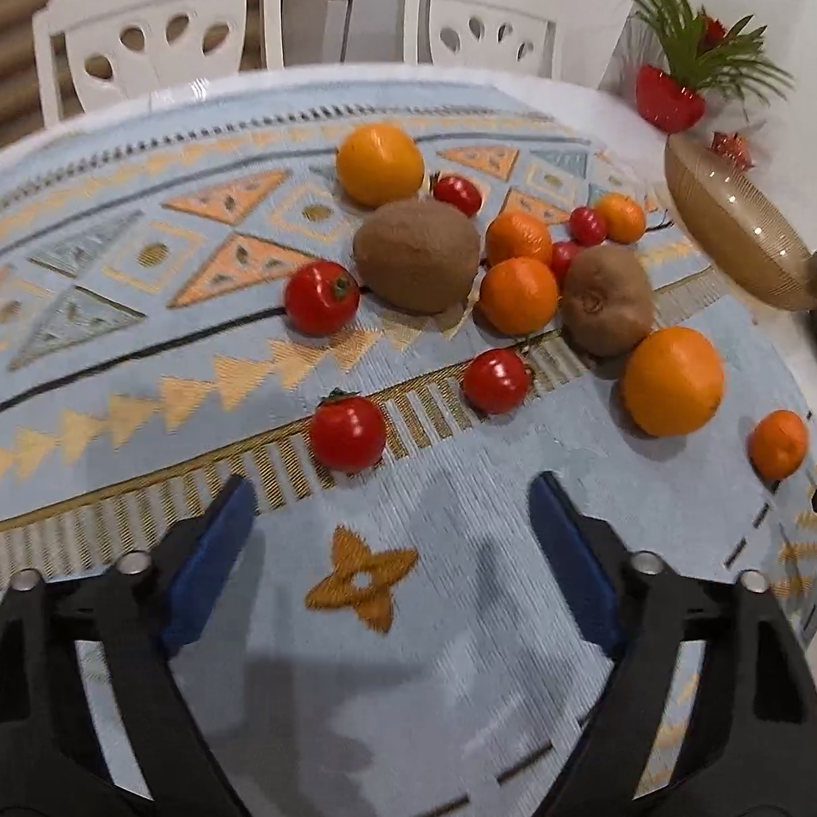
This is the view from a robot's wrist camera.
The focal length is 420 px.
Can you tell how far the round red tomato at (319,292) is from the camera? 17.2 cm, roughly.
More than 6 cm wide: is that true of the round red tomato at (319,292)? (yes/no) no
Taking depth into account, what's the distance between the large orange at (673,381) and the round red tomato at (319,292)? Roughly 16.4 cm.
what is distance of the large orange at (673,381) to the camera Depth: 16.0 cm.
